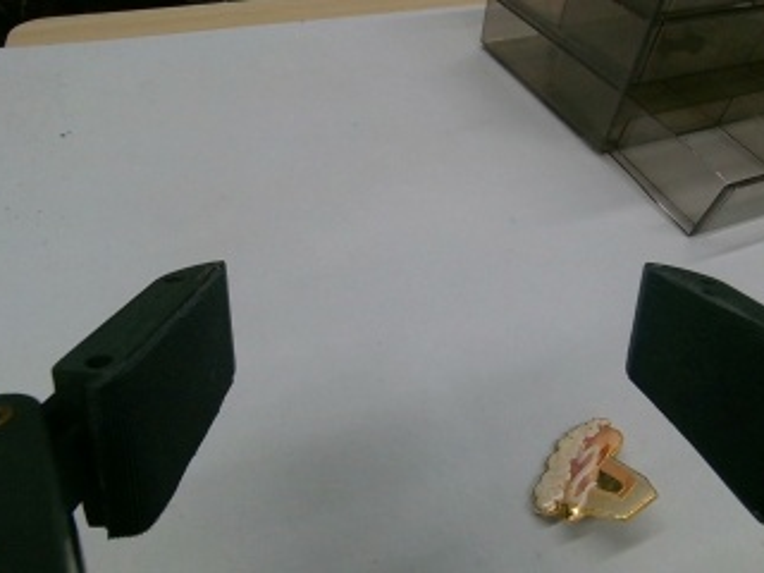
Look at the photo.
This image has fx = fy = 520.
The small gold pin has a width of 2.9 cm.
Looking through the camera, the small gold pin is about 15.1 cm away.
